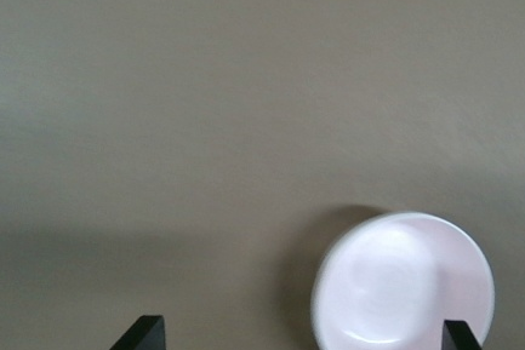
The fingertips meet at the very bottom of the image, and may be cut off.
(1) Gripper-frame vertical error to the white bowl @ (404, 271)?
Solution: Down: 0.023 m.
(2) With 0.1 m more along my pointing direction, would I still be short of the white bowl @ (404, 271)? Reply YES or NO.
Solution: YES.
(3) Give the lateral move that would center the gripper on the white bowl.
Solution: Right: 0.059 m.
